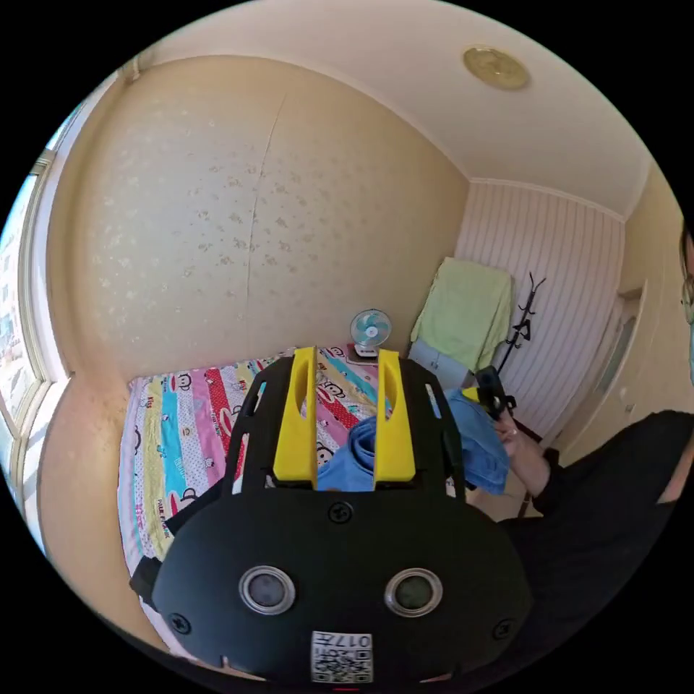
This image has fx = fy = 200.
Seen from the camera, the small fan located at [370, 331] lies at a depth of one hundred seventy-five centimetres.
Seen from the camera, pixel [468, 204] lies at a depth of two hundred fourteen centimetres.
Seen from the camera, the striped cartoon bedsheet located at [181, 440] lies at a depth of seventy-five centimetres.
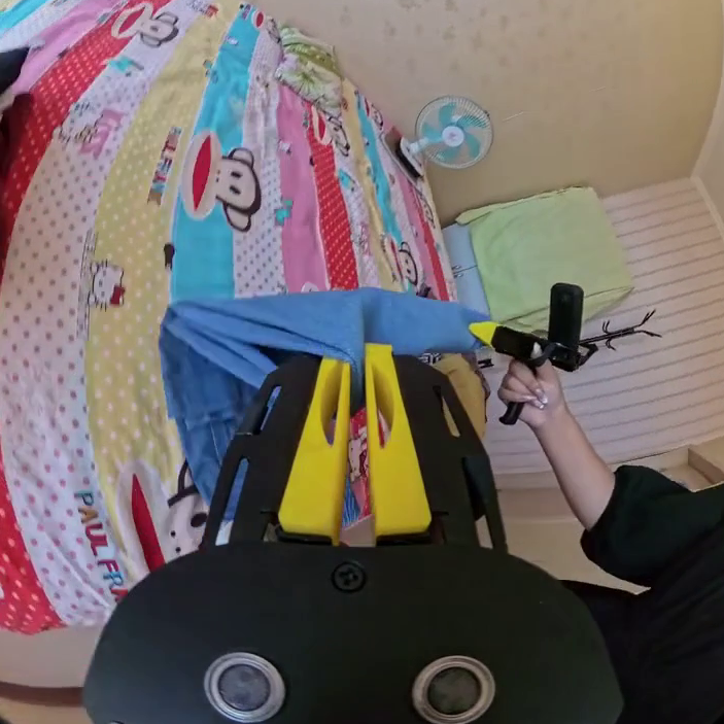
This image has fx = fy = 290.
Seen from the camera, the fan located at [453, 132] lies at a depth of one hundred two centimetres.
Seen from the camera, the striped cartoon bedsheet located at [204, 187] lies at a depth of thirty-eight centimetres.
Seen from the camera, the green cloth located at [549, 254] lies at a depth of one hundred seventy-seven centimetres.
